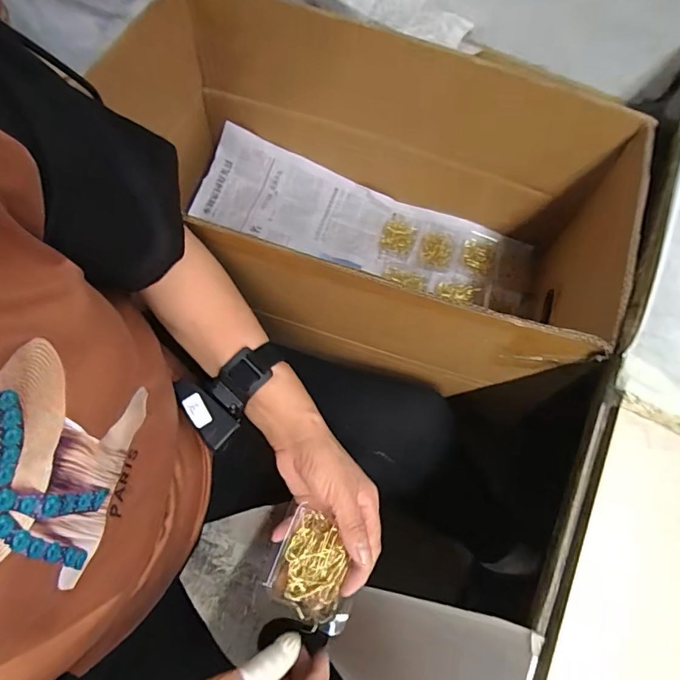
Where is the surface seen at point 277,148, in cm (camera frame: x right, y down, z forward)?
(-10.1, -31.0, 76.5)

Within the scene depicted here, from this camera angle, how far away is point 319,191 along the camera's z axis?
2.553 feet

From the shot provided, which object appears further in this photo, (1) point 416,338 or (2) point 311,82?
(2) point 311,82

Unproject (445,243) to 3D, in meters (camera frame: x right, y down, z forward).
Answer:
(0.169, -0.156, 0.759)

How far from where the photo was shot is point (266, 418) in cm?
40.9

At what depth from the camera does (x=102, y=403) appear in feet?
0.92

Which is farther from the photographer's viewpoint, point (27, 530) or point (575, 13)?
point (575, 13)

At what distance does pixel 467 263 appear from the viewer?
74.5cm

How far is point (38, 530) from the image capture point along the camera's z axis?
0.825ft

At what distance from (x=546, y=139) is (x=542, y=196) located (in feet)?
0.33

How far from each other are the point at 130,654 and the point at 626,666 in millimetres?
494

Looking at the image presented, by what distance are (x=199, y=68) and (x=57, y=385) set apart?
0.60 m

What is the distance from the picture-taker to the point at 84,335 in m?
0.26

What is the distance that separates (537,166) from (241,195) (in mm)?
437

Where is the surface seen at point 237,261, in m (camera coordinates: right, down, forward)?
(-0.102, -0.079, 0.473)

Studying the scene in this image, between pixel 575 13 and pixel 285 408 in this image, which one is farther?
pixel 575 13

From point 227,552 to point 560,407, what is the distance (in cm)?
73.7

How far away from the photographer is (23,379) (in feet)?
0.76

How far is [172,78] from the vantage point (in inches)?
27.43

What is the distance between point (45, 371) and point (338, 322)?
32.0 cm

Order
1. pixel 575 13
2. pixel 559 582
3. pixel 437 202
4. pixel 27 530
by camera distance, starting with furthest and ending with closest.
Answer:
pixel 437 202
pixel 575 13
pixel 559 582
pixel 27 530

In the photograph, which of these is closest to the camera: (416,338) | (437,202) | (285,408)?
(285,408)

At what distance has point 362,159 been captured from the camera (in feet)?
2.44
